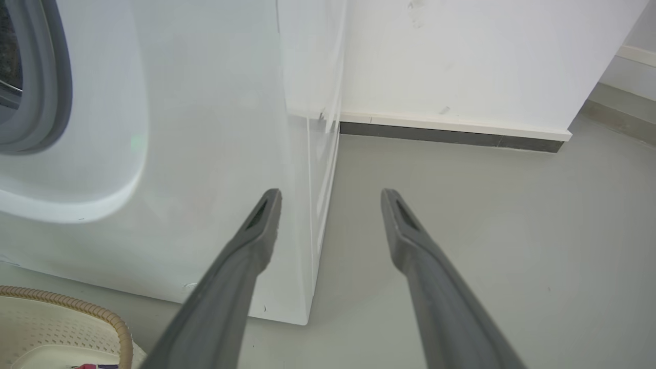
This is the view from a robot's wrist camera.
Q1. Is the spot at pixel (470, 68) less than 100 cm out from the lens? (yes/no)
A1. Yes.

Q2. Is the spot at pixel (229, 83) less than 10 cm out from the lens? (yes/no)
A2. No.

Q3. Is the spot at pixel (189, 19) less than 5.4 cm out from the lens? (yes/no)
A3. No.

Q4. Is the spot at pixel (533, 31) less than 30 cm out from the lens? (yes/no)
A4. No.

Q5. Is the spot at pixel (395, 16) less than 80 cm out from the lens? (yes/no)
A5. Yes.

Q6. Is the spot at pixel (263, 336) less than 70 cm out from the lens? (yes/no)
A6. Yes.

